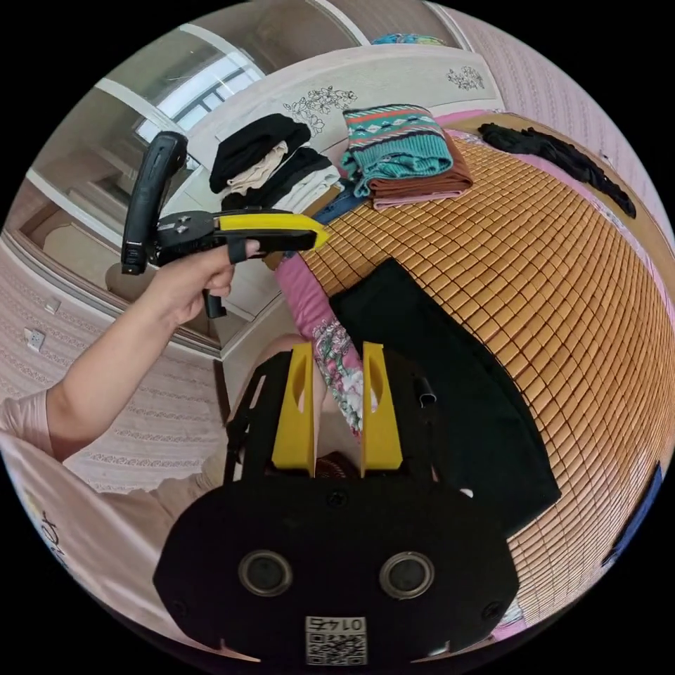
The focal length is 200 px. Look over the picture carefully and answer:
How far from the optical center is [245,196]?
1.211ft

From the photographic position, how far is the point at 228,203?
375 millimetres

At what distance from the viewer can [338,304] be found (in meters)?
0.39

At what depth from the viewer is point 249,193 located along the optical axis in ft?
1.21
